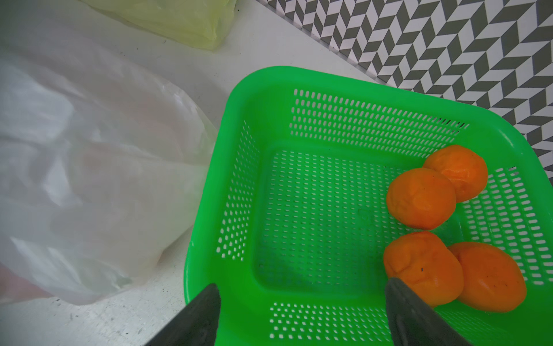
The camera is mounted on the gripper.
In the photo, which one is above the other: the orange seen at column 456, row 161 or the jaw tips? the orange seen at column 456, row 161
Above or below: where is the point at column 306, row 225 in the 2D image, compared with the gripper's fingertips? above
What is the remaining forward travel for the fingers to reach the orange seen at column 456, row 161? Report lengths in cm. 17.2cm
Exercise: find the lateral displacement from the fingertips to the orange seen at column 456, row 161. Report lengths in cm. 21.0cm right
